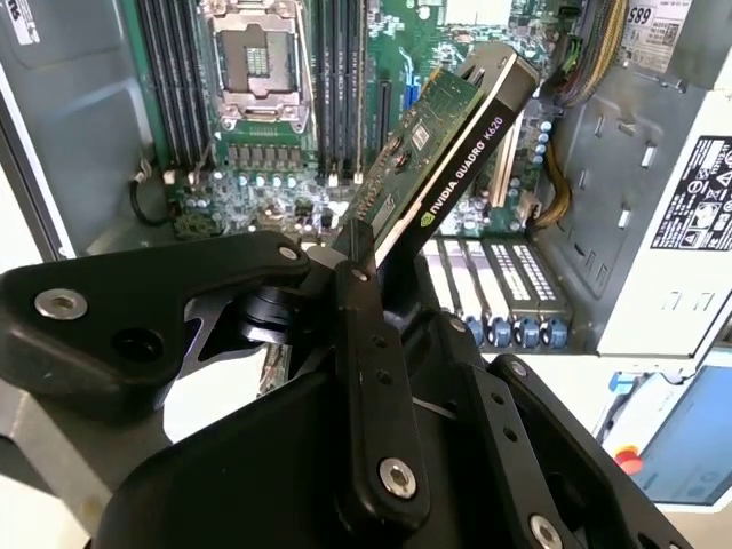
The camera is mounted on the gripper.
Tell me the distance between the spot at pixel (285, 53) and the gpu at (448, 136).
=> roughly 0.247 m
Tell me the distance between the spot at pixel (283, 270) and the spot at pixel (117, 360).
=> roughly 0.044 m
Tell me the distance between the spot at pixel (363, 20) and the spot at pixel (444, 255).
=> roughly 0.192 m
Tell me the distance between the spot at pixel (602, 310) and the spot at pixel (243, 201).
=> roughly 0.294 m
